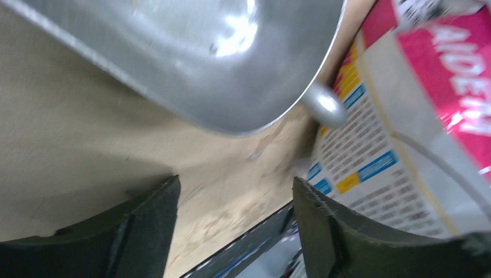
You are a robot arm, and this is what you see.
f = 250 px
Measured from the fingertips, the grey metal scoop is 70 millimeters away.
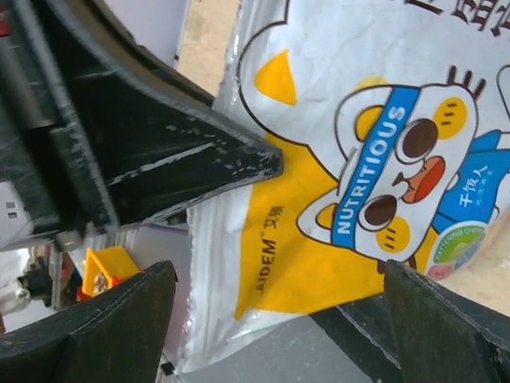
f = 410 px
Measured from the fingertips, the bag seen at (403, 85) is 118 millimeters away.
